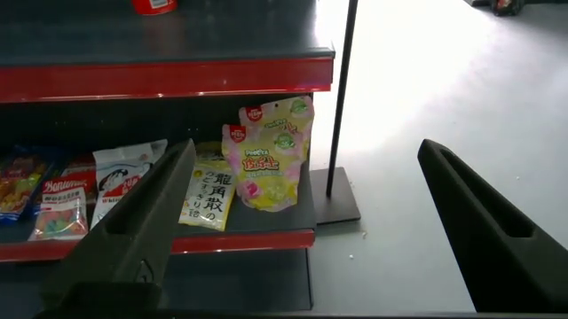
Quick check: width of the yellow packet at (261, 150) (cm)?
14.8 centimetres
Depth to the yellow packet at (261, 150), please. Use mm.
603 millimetres
